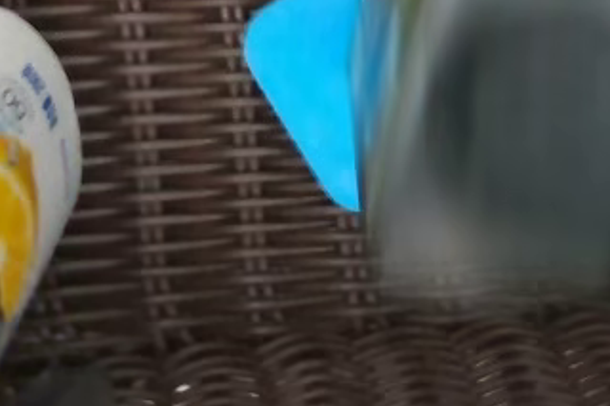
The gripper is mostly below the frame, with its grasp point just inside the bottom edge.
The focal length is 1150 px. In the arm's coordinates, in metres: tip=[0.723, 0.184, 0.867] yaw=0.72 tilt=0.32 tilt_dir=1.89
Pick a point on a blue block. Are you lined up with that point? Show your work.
Blue block: at (302, 82)
Where the gripper would land: (384, 167)
Gap right in the image ≈ -0.019 m
Gap up in the image ≈ 0.022 m
Image right, in the arm's axes = (cos(yaw), sin(yaw)) = (cos(0.72), sin(0.72)) = (0.752, 0.659)
Image up, in the arm's axes = (-sin(yaw), cos(yaw)) = (-0.659, 0.752)
Move = gap right · image right + gap up · image up = -0.019 · (0.752, 0.659) + 0.022 · (-0.659, 0.752) = (-0.029, 0.004) m
New position = tip + move = (0.723, 0.184) + (-0.029, 0.004) = (0.694, 0.188) m
Length of the move = √((-0.029)² + 0.004²) = 0.029 m
Lined up (within 0.02 m)? 0.029 ≥ 0.02, so no
